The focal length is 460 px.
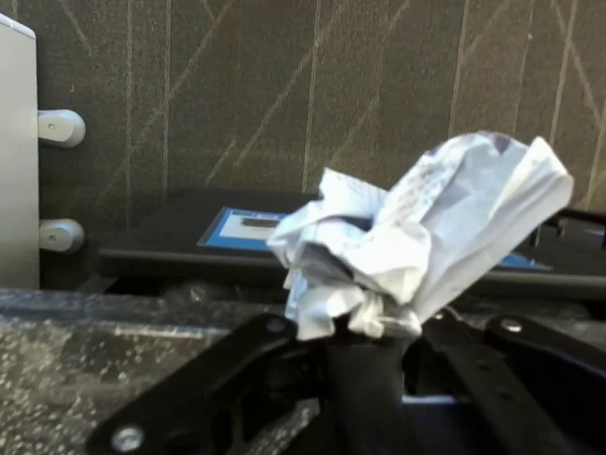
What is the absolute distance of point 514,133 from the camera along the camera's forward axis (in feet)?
3.459

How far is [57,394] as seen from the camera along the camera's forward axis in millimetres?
169

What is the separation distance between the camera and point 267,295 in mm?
369

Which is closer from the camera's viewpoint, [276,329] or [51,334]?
[276,329]

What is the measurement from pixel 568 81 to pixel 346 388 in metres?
1.165

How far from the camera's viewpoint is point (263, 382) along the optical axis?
116mm

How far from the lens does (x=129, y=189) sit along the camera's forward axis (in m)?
0.998

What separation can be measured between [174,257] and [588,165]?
3.463 feet

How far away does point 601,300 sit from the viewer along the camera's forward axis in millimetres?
387

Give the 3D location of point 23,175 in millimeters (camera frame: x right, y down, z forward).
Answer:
(-539, -101, 862)

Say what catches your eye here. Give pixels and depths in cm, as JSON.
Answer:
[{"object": "crumpled white tissue", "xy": [420, 227], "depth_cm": 11.3}]

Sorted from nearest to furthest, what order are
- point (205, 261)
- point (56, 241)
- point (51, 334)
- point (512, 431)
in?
1. point (512, 431)
2. point (51, 334)
3. point (205, 261)
4. point (56, 241)

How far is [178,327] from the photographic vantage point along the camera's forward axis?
17.3 centimetres

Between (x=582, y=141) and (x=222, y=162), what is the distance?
0.803 meters

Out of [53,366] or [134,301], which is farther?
[134,301]

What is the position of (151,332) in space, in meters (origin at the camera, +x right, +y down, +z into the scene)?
(-0.057, 0.039, 0.170)

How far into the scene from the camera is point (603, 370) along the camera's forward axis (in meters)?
0.106
